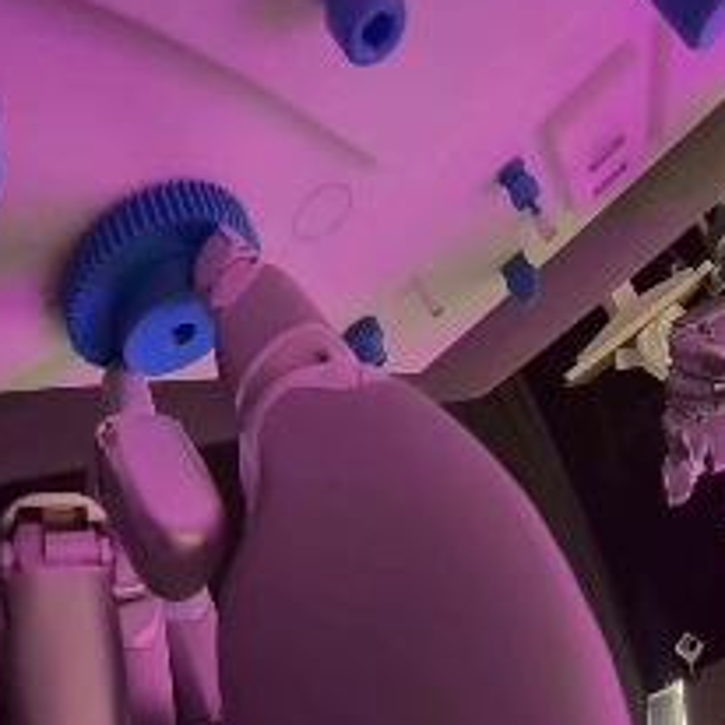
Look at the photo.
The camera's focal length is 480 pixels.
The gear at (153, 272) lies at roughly 11.2 cm from the camera.
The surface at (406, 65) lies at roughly 11.6 cm from the camera.
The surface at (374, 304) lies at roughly 24.9 cm from the camera.
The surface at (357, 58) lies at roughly 8.1 cm from the camera.
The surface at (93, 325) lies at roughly 11.2 cm from the camera.
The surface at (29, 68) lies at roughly 6.9 cm from the camera.
